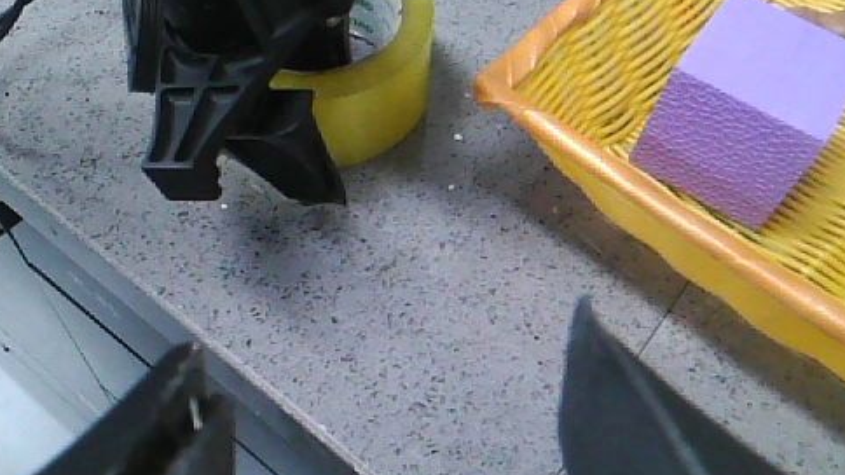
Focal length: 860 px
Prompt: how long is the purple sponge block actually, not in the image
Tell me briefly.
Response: 81 millimetres end to end.

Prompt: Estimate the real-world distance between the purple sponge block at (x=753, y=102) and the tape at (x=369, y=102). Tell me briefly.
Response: Straight line: 149 millimetres.

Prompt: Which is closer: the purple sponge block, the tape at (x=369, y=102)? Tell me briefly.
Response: The purple sponge block is nearer.

